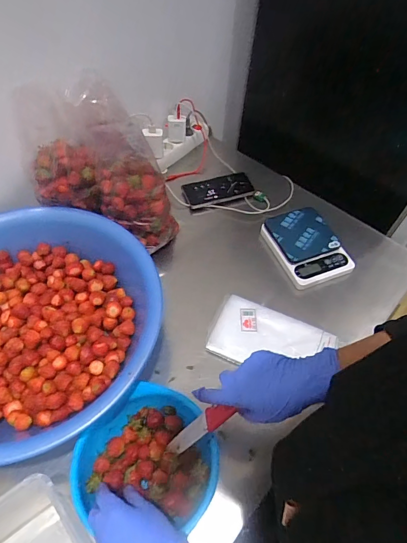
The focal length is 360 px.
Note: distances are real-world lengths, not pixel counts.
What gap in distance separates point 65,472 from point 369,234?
2.457 feet

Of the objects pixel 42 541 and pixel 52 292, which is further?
pixel 52 292

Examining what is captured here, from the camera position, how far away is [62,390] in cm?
53.6

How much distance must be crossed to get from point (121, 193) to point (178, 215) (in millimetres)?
202

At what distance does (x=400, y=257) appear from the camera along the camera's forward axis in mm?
788

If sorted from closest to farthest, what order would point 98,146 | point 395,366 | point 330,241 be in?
point 395,366 < point 98,146 < point 330,241

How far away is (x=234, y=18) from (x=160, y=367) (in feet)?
2.003

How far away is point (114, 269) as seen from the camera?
66.6 centimetres

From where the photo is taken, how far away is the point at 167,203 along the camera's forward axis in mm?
680

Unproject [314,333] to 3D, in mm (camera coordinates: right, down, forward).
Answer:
(200, 112, 643)

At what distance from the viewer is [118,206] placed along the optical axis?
2.132 feet

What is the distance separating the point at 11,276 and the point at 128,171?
0.932 feet

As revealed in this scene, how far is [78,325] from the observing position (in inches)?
23.02

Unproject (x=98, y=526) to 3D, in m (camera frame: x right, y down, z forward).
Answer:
(-0.113, 0.275, 0.383)

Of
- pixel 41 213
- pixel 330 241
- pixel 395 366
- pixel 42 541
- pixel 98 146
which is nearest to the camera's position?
pixel 395 366

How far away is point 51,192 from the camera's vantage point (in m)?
0.628

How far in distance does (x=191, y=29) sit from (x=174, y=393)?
61.9 cm

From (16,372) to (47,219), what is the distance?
27.7cm

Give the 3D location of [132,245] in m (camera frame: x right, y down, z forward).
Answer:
(-0.125, -0.047, 0.632)

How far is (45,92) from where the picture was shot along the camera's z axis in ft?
2.145

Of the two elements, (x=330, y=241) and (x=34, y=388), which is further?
(x=330, y=241)

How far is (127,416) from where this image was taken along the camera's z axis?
0.540 m

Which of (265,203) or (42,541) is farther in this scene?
(265,203)
